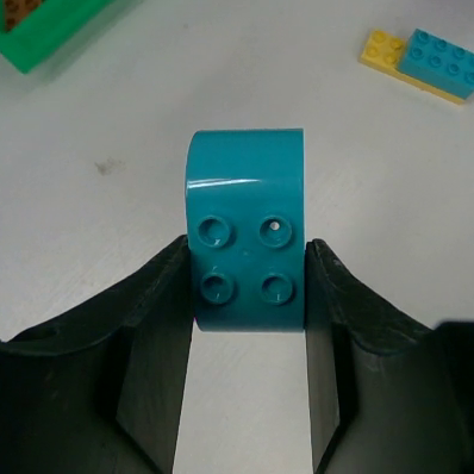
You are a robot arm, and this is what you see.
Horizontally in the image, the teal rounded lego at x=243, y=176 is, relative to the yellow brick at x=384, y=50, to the left.
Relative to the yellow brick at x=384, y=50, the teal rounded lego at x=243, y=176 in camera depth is closer.
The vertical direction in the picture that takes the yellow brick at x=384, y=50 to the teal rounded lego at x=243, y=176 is down.
